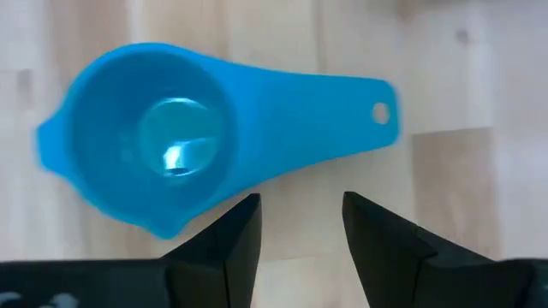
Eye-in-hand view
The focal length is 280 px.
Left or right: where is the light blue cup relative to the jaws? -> left
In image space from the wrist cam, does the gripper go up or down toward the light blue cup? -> up
